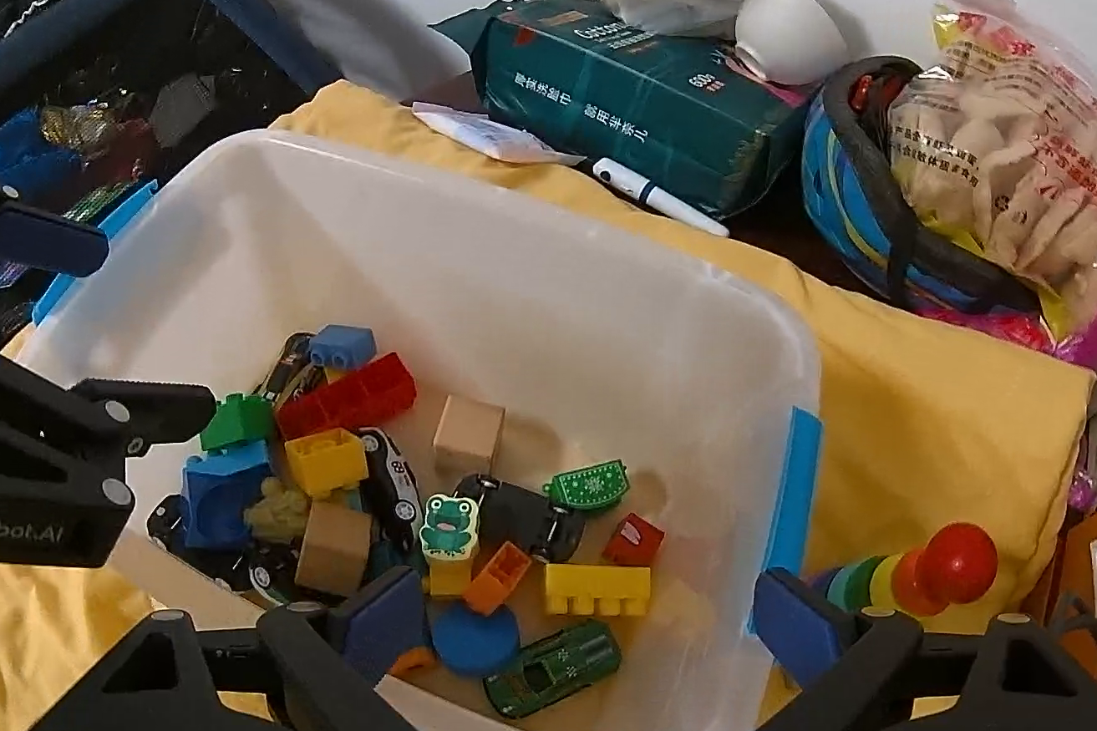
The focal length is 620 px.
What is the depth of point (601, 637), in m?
0.262
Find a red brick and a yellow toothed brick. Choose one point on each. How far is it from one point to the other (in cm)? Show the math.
Red brick: pixel (346, 395), depth ≈ 28.9 cm
Yellow toothed brick: pixel (597, 587), depth ≈ 26.4 cm
Gap across the image ≈ 15.0 cm
Depth gap = 28.9 - 26.4 = 2.5 cm
Straight-line distance = √(gap across the image² + depth gap²) = √(15.0² + 2.5²) = 15.2 cm
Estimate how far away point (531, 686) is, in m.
0.246
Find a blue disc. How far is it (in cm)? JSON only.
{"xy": [474, 640], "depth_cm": 24.5}
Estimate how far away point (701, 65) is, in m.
0.416
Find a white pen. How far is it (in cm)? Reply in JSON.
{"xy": [660, 196], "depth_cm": 44.0}
